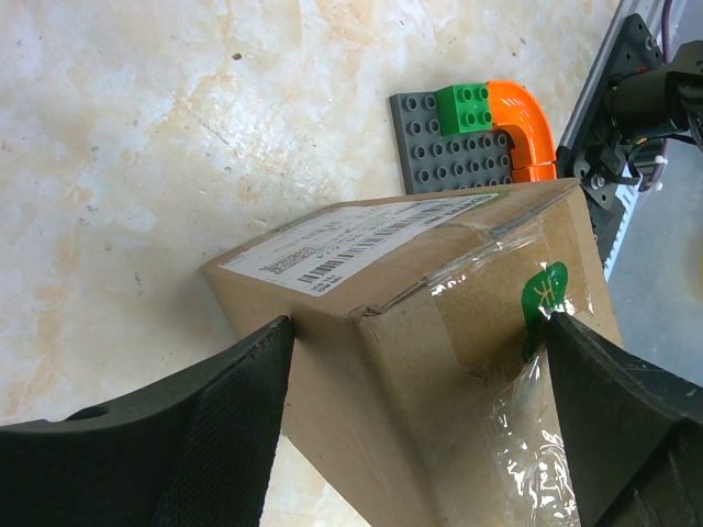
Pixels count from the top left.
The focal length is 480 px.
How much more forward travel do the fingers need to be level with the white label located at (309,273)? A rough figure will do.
18 mm or so.
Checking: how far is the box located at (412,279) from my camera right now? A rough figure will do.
About 122 mm.
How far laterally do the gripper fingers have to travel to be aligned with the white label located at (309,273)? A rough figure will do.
38 mm left, approximately.
